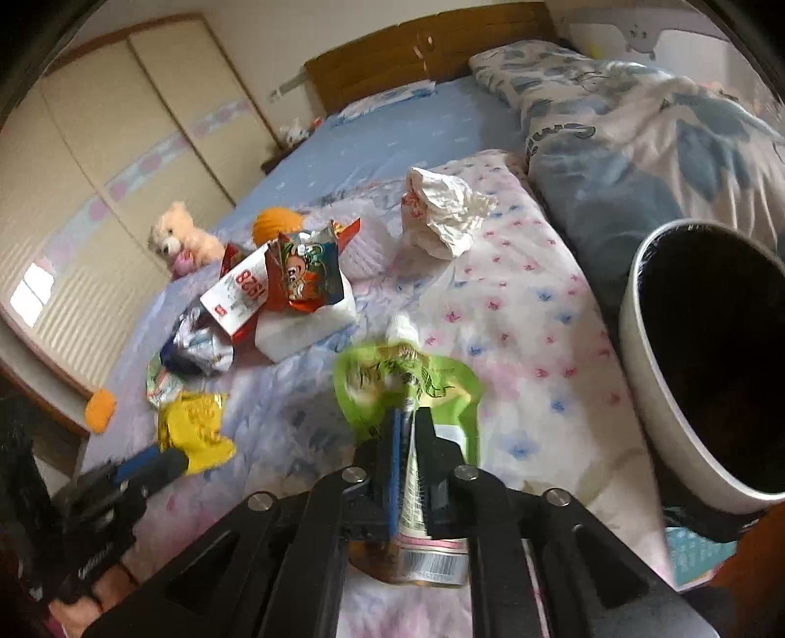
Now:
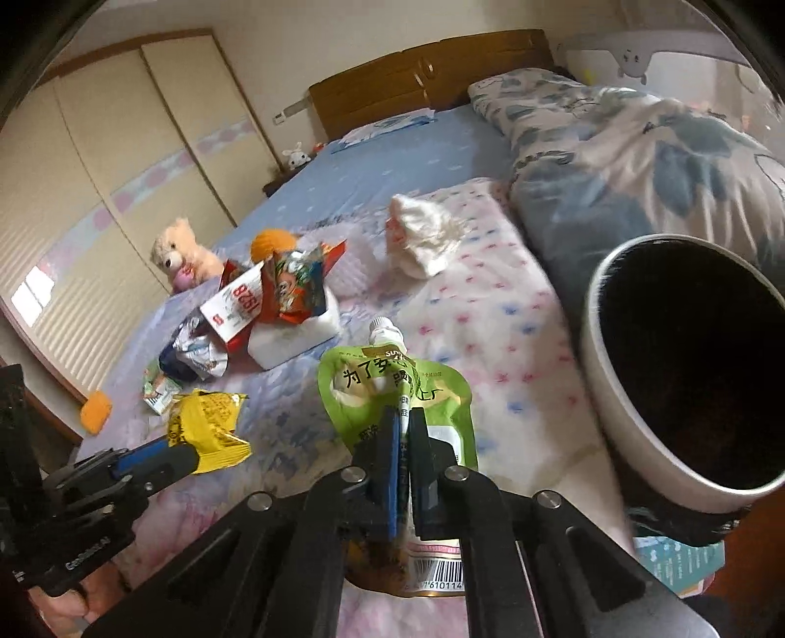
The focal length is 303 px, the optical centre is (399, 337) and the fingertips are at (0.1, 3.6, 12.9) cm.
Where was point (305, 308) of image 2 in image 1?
[318, 294]
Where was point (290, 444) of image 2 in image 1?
[309, 448]
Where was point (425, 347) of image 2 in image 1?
[455, 336]
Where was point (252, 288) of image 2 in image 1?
[257, 274]
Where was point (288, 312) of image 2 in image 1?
[298, 300]
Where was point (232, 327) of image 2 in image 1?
[237, 318]
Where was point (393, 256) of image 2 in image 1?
[411, 234]
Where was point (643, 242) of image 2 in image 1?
[677, 226]
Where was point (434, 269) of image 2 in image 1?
[460, 248]
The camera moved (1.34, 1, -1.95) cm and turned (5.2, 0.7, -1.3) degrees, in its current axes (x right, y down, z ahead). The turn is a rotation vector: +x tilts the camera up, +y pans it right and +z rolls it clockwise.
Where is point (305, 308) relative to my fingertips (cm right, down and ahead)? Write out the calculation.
In image 1: (318, 294)
Lens distortion: small
Corrected for the turn = (318, 294) rotated by (-5.2, -0.7, 1.3) degrees = (315, 320)
Shift in y = 320 - 308 = 12 px
Pixels from centre = 320 - 337 = -17 px
Depth = (focal length * move down - pixels from centre * move ahead) / shift = (303 * 1 - (-17) * (-1.95)) / 12 = (303 - 33.15) / 12 = 269.85 / 12 = 22.5 cm
Right of the camera ≈ -7.2 cm
Down from the camera ≈ -2.2 cm
From the fingertips = (right, down, depth) - fingertips = (-7.2, -2.2, 22.5) - (0.1, 3.6, 12.9) = (-7.3, -5.8, 9.6) cm
Would the fingertips close on that exact spot? no
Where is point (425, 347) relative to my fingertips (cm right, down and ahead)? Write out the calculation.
In image 1: (455, 336)
Lens distortion: small
Corrected for the turn = (455, 336) rotated by (-5.2, -0.7, 1.3) degrees = (451, 365)
Shift in x = 451 - 425 = 26 px
Pixels from centre = 451 - 399 = 52 px
Depth = (focal length * move right - pixels from centre * move ahead) / shift = (303 * 1.34 - 52 * (-1.95)) / 26 = (406.02 - (-101.4)) / 26 = 507.42 / 26 = 19.5 cm
Right of the camera = (x - centre x) * depth / focal length = (425 - 399) * 19.5 / 303 = 1.7 cm
Down from the camera = (y - centre y) * depth / focal length = (347 - 337) * 19.5 / 303 = 0.6 cm
From the fingertips = (right, down, depth) - fingertips = (1.7, 0.6, 19.5) - (0.1, 3.6, 12.9) = (1.6, -3.0, 6.6) cm
Would the fingertips close on that exact spot? no
